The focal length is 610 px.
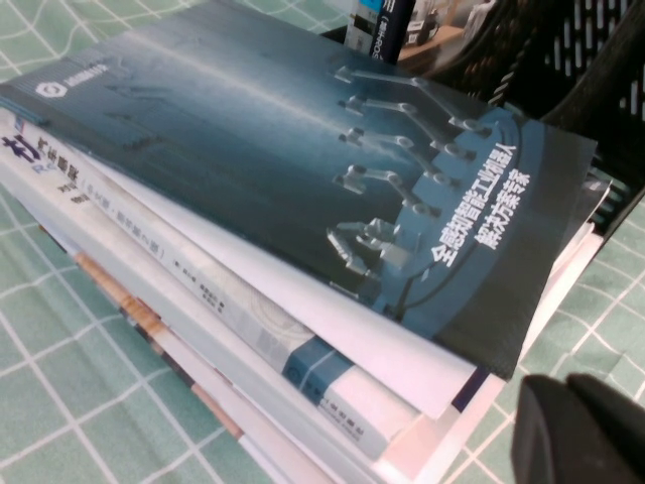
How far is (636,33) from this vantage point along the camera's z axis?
477mm

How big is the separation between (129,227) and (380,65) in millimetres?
216

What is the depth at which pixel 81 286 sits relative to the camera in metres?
0.366

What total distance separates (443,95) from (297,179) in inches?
5.73

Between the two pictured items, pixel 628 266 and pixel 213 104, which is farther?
pixel 628 266

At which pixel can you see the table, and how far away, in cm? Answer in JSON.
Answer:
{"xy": [81, 403], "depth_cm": 31.6}

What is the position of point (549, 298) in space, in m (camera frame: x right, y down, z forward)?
(0.124, 0.026, 0.325)

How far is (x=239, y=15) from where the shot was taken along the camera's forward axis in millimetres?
430

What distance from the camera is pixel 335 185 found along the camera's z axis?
1.032 feet

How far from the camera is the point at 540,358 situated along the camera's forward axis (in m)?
0.404

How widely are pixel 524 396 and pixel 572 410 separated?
0.014 metres

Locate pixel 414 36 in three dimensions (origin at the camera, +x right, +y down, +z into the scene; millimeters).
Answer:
(68, -146, 418)

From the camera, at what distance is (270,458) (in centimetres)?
25.6

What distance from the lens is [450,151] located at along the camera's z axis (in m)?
0.355

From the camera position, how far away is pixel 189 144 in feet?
1.035

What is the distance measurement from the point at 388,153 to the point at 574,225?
0.106 meters

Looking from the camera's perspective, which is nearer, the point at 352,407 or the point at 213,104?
the point at 352,407

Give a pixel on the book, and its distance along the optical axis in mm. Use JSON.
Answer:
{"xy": [202, 333], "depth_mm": 266}
